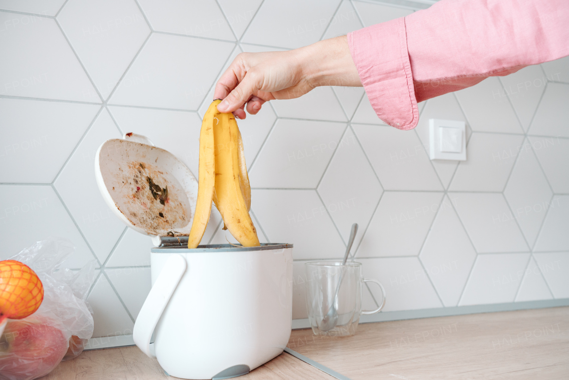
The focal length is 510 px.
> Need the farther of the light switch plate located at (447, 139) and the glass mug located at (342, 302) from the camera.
The light switch plate
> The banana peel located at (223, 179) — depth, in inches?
Approx. 25in
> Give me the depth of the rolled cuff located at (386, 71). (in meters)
Approx. 0.60m
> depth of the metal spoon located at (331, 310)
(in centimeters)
Approx. 75cm
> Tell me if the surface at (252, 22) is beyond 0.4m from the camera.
Yes
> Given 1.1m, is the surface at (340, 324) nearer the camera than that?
Yes
